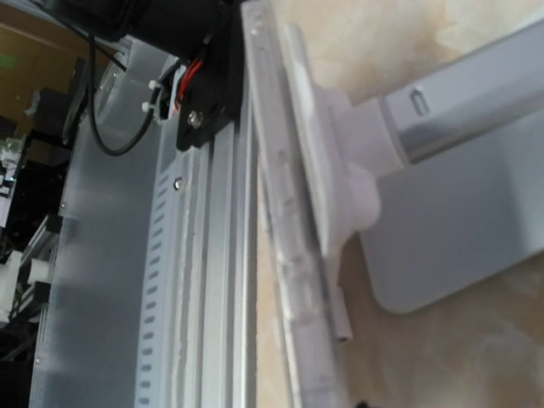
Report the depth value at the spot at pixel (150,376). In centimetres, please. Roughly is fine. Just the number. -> 27
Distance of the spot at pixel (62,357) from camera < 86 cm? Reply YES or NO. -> YES.
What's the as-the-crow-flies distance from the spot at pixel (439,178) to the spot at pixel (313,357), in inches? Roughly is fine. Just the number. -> 3
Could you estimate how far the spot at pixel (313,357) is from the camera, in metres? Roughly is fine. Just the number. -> 0.08
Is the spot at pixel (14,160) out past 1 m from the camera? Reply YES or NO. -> YES.
